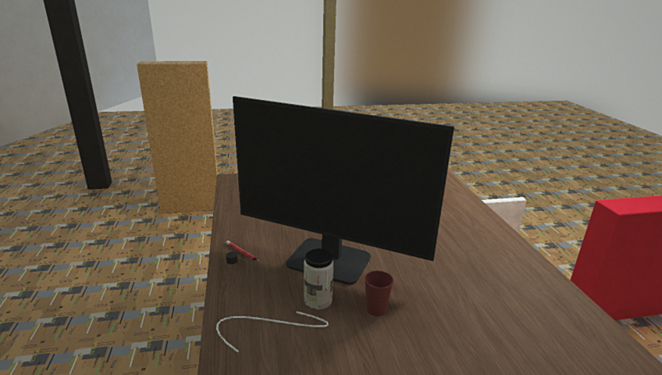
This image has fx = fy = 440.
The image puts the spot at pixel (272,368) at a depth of 0.939 m.
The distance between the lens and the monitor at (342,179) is 1.171 m.
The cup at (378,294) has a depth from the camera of 1.055 m.
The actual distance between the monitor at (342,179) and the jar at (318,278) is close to 0.274 m.
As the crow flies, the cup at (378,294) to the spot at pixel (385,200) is 0.245 m.
